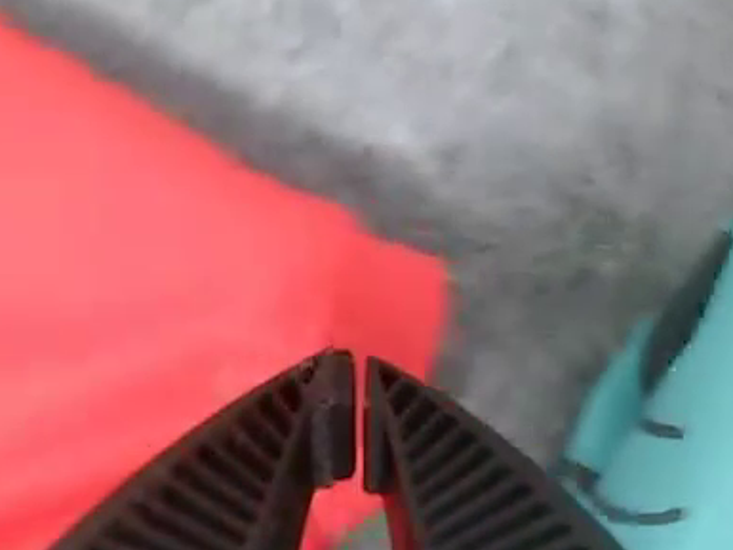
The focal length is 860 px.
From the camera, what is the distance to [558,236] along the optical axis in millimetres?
161

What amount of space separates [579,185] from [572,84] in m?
0.019

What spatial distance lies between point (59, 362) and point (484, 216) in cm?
7.8

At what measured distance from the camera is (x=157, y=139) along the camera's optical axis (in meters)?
0.145

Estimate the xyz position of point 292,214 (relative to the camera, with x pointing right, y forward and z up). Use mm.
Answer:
(-13, 150, 11)

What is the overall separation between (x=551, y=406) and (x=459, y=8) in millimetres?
79

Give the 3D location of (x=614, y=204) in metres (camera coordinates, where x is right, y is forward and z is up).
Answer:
(0.047, 0.160, 0.013)

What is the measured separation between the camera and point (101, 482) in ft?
0.490

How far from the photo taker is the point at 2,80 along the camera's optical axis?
13.9cm

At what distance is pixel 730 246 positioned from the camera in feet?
0.439

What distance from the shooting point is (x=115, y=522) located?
94 mm

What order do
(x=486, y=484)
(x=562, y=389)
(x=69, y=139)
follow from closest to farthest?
(x=486, y=484) < (x=69, y=139) < (x=562, y=389)

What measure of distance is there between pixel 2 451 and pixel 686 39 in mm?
139

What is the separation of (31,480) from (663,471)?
0.335 ft

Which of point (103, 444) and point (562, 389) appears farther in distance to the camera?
point (562, 389)

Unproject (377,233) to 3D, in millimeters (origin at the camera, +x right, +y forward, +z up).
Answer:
(2, 157, 8)

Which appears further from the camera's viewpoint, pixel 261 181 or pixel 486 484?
pixel 261 181

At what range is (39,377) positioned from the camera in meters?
0.147

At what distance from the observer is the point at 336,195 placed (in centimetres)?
15.4

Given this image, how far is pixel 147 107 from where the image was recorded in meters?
0.145

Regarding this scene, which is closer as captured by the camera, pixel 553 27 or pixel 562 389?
pixel 553 27

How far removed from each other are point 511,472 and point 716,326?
4.7 cm

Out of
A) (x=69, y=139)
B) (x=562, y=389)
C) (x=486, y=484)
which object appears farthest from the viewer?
(x=562, y=389)
